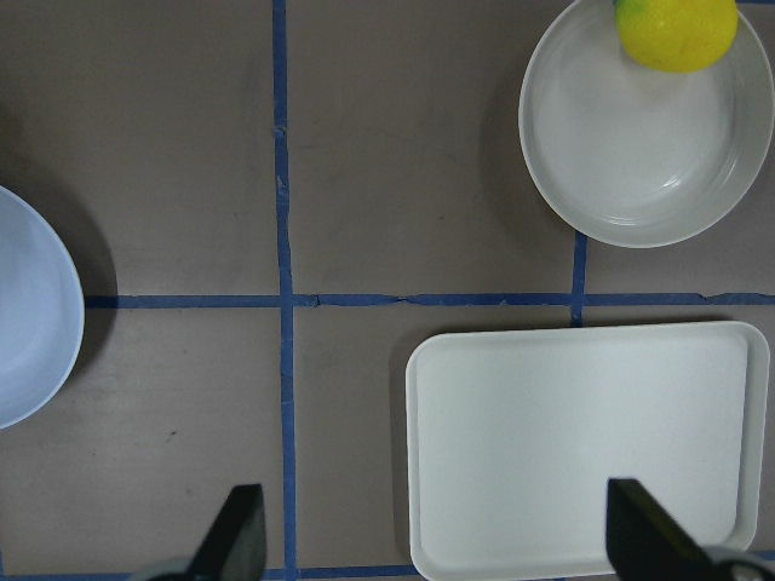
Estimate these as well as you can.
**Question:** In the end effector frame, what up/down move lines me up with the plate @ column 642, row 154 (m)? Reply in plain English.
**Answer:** 0.133 m up in the wrist view.

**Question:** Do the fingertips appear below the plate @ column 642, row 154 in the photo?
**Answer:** Yes.

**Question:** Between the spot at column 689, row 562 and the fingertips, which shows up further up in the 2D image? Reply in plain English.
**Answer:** The fingertips are further up in the 2D image.

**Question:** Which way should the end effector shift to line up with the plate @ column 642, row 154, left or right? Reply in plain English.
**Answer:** Right, as far as I can tell.

